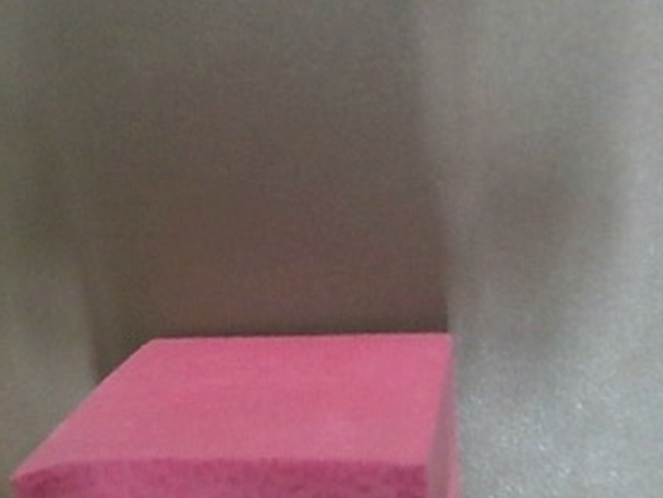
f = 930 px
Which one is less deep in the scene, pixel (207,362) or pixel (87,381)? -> pixel (207,362)
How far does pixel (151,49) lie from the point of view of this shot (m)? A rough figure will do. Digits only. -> 0.17
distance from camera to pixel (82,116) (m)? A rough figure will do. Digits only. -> 0.18
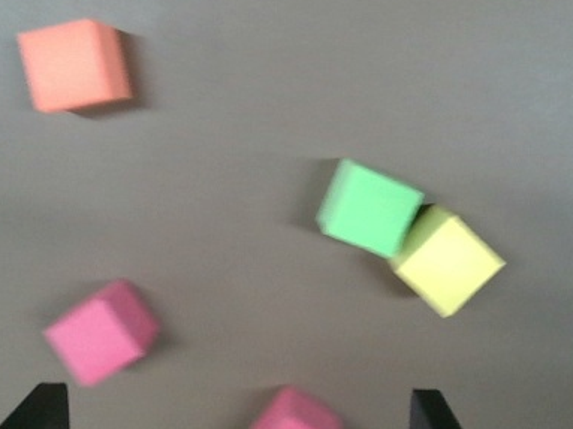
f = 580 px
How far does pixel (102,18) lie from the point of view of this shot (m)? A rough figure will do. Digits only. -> 0.50
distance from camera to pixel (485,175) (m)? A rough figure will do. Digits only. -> 0.52
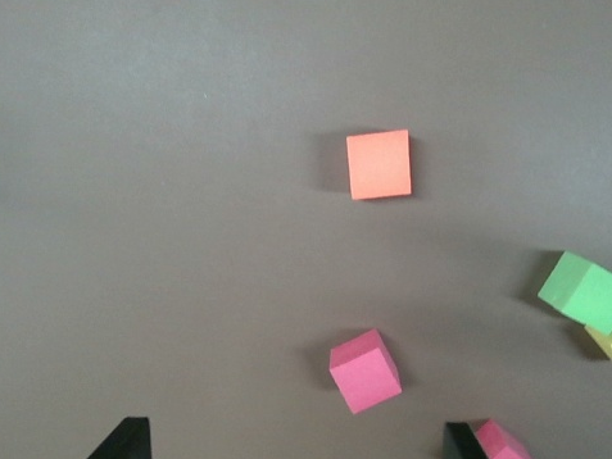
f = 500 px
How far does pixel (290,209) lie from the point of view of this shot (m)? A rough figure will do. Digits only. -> 0.56
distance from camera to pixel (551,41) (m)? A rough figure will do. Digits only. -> 0.52
